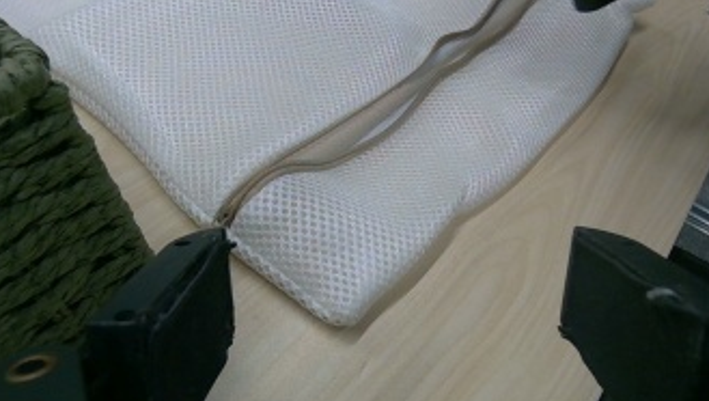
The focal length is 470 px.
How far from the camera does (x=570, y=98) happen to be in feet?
1.004

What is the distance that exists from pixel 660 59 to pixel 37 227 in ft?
1.365

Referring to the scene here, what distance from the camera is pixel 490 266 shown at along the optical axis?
0.737ft

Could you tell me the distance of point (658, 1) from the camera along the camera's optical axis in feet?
1.394

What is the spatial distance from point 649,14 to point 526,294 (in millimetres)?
331

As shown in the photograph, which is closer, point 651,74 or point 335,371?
point 335,371

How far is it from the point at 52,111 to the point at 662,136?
1.087 ft

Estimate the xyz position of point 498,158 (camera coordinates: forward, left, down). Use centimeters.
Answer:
(26.7, -8.2, -2.4)

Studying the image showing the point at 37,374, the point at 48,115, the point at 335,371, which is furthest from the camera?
the point at 335,371

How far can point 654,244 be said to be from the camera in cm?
24.2

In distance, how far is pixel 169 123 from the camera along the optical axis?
0.248 meters

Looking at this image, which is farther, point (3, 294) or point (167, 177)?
point (167, 177)

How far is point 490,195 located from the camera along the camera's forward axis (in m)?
0.251

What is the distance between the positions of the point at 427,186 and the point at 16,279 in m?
0.178

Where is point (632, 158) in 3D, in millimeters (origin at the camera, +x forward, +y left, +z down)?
(284, -171, -26)

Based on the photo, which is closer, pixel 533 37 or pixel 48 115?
pixel 48 115

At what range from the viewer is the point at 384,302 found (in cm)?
20.8

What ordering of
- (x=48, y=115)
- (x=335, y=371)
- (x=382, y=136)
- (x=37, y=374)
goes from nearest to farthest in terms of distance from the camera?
(x=37, y=374) → (x=48, y=115) → (x=335, y=371) → (x=382, y=136)

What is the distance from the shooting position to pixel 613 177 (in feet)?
0.891

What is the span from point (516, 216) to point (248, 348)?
0.491 ft

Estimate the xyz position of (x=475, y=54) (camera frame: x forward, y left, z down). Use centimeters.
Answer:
(32.3, -8.3, -9.9)

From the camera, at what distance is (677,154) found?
291 mm

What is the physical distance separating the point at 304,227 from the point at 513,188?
0.124 m
